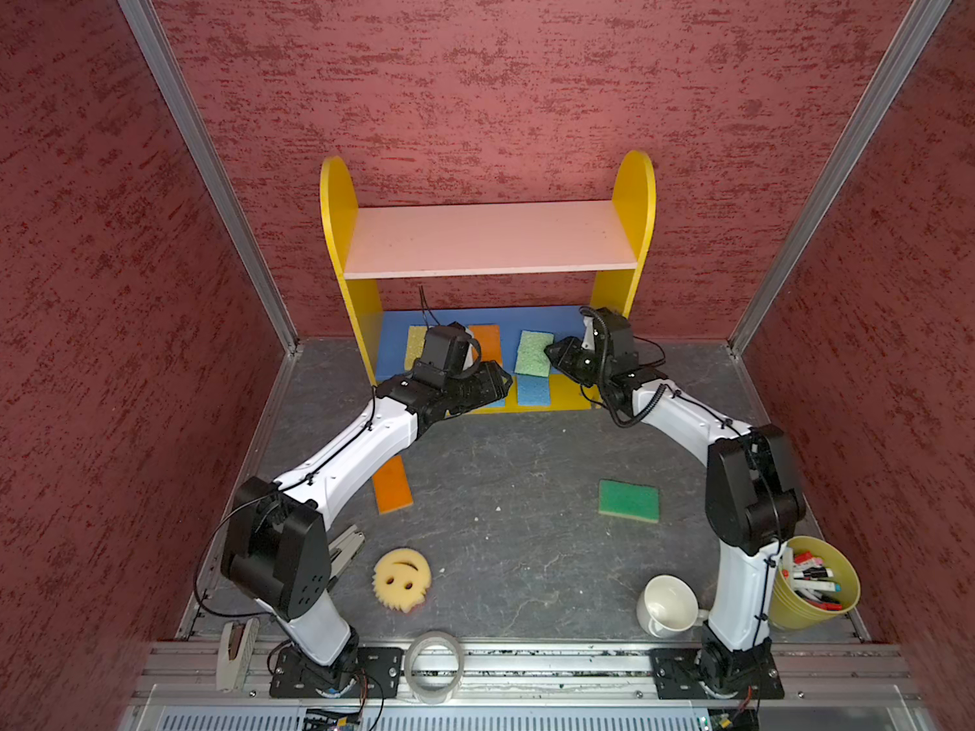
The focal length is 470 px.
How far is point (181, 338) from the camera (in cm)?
84.1
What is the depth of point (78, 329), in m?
0.633
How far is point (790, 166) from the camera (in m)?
0.923
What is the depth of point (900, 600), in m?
0.775
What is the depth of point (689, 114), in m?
0.838
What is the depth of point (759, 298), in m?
1.142
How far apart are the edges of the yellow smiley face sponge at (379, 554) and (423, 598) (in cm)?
11.0
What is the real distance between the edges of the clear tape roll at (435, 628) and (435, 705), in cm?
10.5
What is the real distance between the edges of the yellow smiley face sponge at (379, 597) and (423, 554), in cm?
9.9
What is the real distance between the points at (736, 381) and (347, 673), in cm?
105.0
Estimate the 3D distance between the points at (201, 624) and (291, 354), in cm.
66.9
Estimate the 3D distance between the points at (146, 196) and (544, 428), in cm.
84.7
